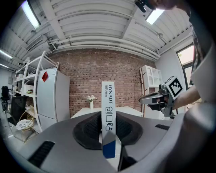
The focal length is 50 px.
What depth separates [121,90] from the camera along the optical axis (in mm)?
1416

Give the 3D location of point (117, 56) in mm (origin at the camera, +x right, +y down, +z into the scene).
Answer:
(333, -991, 1555)

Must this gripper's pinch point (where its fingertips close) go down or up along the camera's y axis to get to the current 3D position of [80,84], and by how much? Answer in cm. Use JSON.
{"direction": "up", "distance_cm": 9.4}

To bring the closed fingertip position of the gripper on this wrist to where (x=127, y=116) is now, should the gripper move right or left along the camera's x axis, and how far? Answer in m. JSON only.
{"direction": "right", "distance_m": 0.027}

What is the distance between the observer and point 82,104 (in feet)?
3.92

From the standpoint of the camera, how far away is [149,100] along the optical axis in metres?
0.18

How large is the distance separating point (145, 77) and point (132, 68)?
0.53 m

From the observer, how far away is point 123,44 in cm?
135.5

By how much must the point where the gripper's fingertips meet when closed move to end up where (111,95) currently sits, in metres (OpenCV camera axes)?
(-0.001, -0.036, -0.014)

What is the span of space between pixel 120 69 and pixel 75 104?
1600mm

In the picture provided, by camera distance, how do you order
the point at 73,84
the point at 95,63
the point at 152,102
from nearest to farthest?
the point at 152,102 < the point at 73,84 < the point at 95,63

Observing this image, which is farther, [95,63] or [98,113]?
[95,63]

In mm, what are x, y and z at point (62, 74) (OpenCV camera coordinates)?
(-904, -235, 818)

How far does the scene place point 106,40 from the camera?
1219 millimetres

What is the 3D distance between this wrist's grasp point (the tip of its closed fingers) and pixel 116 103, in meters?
1.32

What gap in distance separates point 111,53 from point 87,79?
1.15m

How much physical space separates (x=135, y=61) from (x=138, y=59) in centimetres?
24.5

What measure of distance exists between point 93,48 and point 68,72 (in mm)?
1083

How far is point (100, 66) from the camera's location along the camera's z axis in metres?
1.40

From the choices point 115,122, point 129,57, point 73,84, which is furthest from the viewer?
point 129,57

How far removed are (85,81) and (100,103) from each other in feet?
2.22

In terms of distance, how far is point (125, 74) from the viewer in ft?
4.97

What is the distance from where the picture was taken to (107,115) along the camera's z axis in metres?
0.09

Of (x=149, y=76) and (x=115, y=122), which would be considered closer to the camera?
(x=115, y=122)

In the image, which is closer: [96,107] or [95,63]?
[96,107]

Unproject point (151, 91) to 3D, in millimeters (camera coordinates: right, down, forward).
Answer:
(1603, 179, 1536)

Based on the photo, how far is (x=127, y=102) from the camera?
55.04 inches
